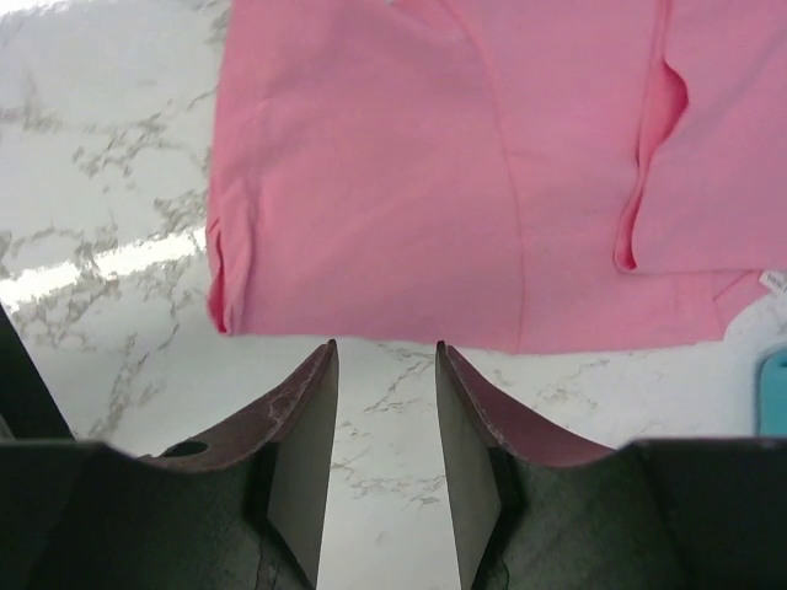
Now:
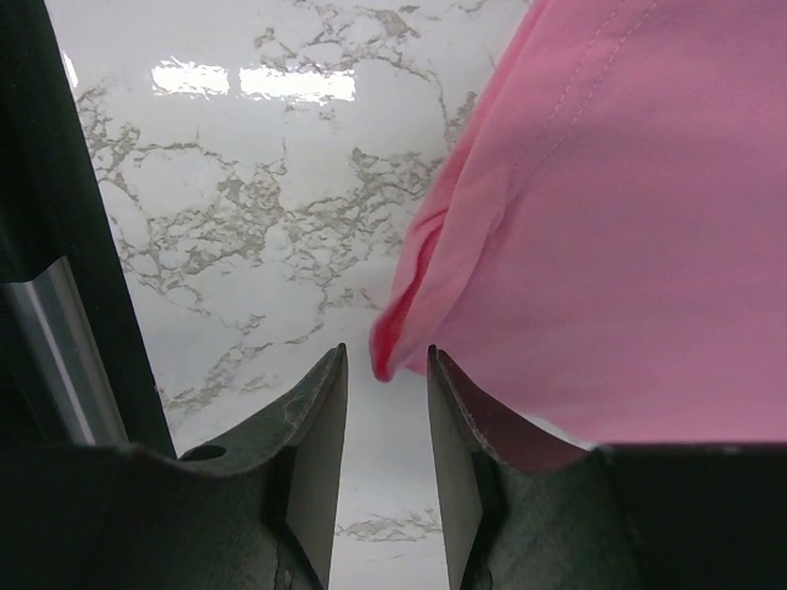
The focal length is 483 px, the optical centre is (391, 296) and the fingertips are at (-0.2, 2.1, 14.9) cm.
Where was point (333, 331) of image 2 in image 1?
[187, 325]
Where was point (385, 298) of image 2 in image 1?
[208, 285]
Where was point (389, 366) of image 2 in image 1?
[225, 324]
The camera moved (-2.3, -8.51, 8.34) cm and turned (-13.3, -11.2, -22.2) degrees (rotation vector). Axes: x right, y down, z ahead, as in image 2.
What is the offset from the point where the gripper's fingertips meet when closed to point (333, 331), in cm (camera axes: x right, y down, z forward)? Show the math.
Same point in image 1: (187, 325)
Lens distortion: small
Corrected for the turn = (187, 325) rotated by (13.3, 11.2, 22.2) degrees = (310, 156)
Disparity in y = 156 - 331 = -175 px
Pixels from centre = 156 - 296 = -140 px
Depth = (focal length * move down - pixels from centre * move ahead) / disparity = (483 * (-8.51) - (-140) * 8.34) / (-175) = (-4110.33 - (-1167.6)) / (-175) = -2942.73 / (-175) = 16.8 cm
Right of the camera = (x - centre x) * depth / focal length = (333 - 391) * 16.8 / 483 = -2.0 cm
Down from the camera = (y - centre y) * depth / focal length = (331 - 296) * 16.8 / 483 = 1.2 cm
Offset = (right, down, depth) - fingertips = (-2.0, 1.2, 16.8) - (-0.2, 2.1, 14.9) = (-1.8, -0.9, 1.9) cm
Between the fingers? no
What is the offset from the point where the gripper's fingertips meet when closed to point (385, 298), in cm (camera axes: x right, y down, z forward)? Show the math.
Same point in image 1: (208, 285)
Lens distortion: small
Corrected for the turn = (208, 285) rotated by (13.3, 11.2, 22.2) degrees = (341, 125)
Disparity in y = 125 - 298 = -173 px
Pixels from centre = 125 - 296 = -171 px
Depth = (focal length * move down - pixels from centre * move ahead) / disparity = (483 * (-8.51) - (-171) * 8.34) / (-173) = (-4110.33 - (-1426.14)) / (-173) = -2684.19 / (-173) = 15.5 cm
Right of the camera = (x - centre x) * depth / focal length = (385 - 391) * 15.5 / 483 = -0.2 cm
Down from the camera = (y - centre y) * depth / focal length = (298 - 296) * 15.5 / 483 = 0.1 cm
Offset = (right, down, depth) - fingertips = (-0.2, 0.1, 15.5) - (-0.2, 2.1, 14.9) = (0.0, -2.0, 0.6) cm
Between the fingers? no
